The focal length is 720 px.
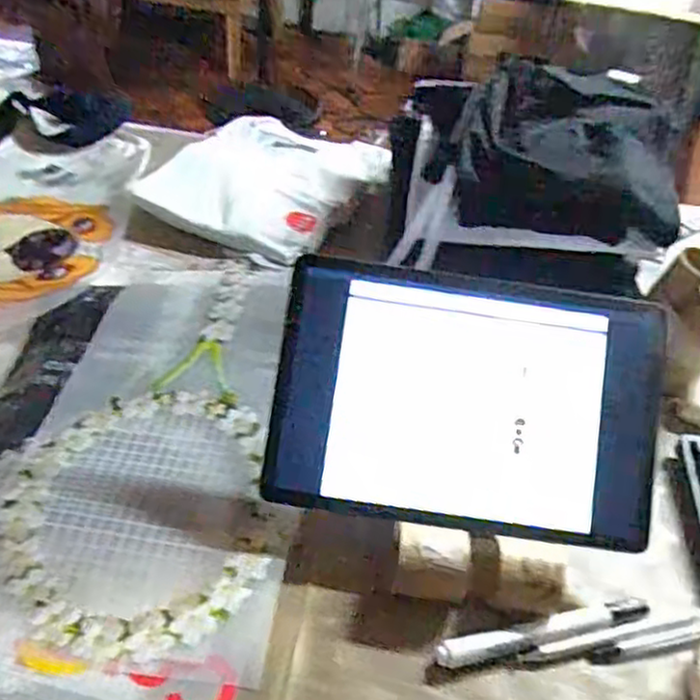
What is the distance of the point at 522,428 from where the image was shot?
467mm

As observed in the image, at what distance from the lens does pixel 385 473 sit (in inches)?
18.34

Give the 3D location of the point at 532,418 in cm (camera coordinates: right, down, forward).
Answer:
(11.9, 4.5, 46.7)

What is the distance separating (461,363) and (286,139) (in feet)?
1.790

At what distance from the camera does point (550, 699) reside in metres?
0.418

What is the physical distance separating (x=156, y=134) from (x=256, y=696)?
72.1 centimetres

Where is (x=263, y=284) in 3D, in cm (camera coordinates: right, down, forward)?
(-7.9, -5.9, 65.3)

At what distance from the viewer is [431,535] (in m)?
0.439

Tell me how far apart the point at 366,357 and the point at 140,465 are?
17.6 cm

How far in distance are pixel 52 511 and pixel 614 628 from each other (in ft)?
1.205

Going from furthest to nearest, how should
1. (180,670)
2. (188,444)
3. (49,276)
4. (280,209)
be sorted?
1. (280,209)
2. (49,276)
3. (188,444)
4. (180,670)

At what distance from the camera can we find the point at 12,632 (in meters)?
0.411

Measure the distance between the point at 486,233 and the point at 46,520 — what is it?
15.59 inches

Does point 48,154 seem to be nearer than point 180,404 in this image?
No

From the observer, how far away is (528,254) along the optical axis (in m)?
0.601

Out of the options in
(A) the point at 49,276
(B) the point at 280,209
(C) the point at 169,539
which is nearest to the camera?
(C) the point at 169,539

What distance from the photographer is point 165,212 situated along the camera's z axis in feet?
2.440

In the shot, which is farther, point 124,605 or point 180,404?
point 180,404

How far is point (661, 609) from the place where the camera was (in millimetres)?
465

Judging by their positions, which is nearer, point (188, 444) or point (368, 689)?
point (368, 689)

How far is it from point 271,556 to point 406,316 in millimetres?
181

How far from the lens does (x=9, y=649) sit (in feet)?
1.325

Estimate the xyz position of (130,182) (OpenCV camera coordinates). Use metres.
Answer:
(-0.248, -0.189, 0.809)
